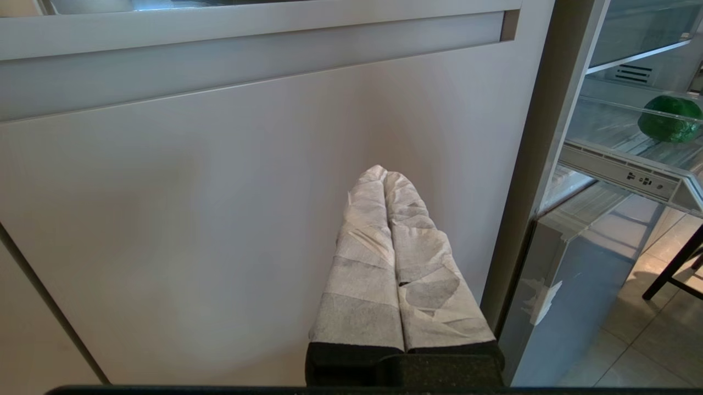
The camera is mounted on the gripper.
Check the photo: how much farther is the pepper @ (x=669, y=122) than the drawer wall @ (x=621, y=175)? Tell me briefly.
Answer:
Roughly 4.9 inches farther from the camera.
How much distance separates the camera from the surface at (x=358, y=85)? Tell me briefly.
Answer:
11.8 inches or so.
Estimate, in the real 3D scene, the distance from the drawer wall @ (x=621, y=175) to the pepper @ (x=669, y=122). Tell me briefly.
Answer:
Approximately 9.7 inches.
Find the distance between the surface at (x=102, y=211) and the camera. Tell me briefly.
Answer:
9.1 inches or so.
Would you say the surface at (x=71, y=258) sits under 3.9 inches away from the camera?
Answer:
no
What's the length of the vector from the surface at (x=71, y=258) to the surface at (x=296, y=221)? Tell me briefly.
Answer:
Approximately 6.4 inches.
